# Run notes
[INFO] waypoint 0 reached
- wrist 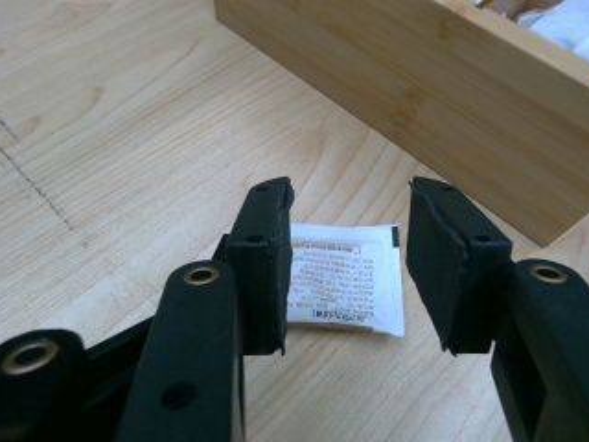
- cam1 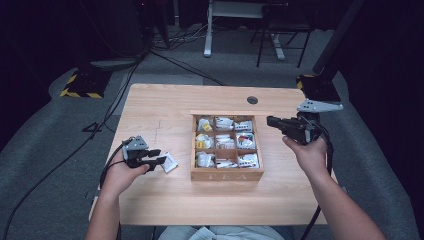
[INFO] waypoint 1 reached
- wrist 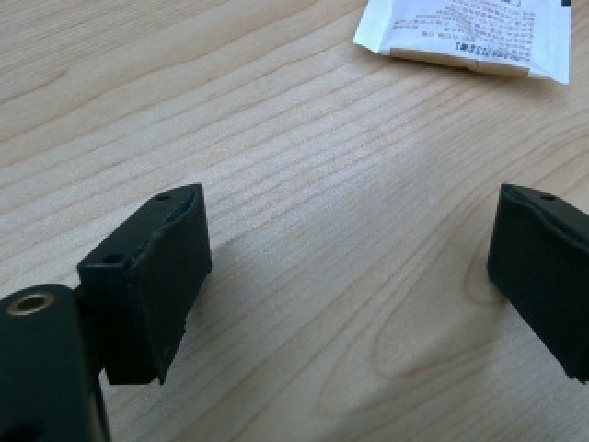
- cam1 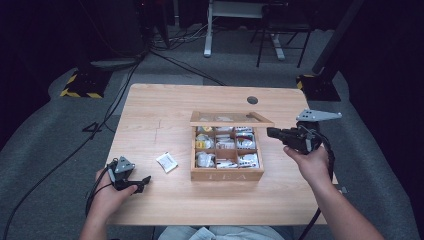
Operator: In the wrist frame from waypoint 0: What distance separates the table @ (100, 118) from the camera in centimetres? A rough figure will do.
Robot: ~20 cm
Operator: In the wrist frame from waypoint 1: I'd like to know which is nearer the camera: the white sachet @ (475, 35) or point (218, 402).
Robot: Point (218, 402)
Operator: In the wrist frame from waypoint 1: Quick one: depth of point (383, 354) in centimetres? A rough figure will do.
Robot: ~9 cm
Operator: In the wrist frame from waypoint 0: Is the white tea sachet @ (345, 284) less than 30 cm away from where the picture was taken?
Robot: Yes
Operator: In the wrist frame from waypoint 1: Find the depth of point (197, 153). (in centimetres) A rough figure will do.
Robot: ~12 cm
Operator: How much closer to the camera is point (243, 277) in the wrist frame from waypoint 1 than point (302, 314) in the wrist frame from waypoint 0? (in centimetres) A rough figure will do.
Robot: 5 cm
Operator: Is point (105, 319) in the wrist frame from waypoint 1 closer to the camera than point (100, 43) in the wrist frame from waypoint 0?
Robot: Yes
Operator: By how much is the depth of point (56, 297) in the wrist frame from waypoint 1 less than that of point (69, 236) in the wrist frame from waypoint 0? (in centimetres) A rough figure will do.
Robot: 10 cm
